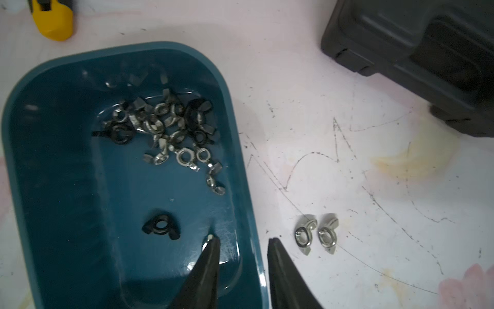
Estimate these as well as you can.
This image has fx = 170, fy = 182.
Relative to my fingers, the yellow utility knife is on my left.
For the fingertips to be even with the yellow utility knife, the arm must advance 14 cm.
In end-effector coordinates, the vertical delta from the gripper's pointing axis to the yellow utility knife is 12 cm up.
